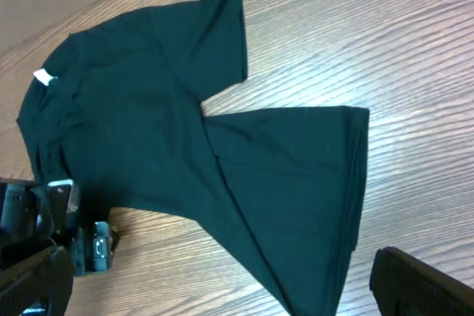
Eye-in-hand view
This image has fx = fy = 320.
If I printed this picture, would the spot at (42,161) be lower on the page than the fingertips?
No.
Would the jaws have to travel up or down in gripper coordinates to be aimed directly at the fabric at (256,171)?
Down.
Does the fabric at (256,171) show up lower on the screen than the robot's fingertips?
No.
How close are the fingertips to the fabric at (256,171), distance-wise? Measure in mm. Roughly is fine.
370 mm.
